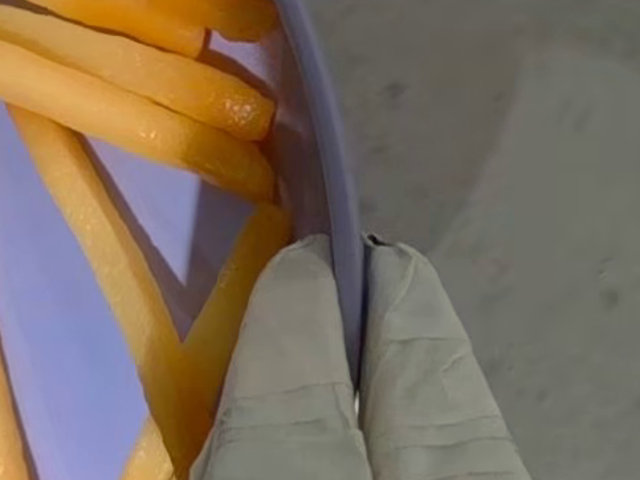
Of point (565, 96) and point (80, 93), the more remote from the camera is point (565, 96).
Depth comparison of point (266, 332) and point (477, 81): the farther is point (477, 81).
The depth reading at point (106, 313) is 6.2 inches.
